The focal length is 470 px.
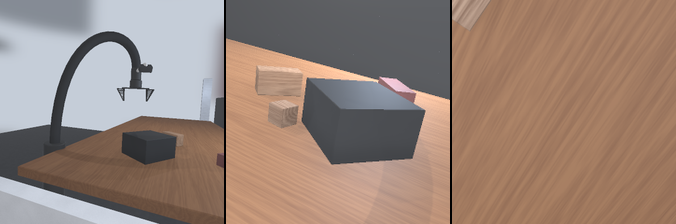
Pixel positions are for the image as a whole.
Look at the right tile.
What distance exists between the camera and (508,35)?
33.7 cm

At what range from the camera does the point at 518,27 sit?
33.5 centimetres

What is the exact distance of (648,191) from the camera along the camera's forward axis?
1.365 ft

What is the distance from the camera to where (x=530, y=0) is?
327mm

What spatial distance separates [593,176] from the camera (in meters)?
0.403

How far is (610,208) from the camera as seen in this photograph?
0.422 meters

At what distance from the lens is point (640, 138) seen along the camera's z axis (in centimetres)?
39.0
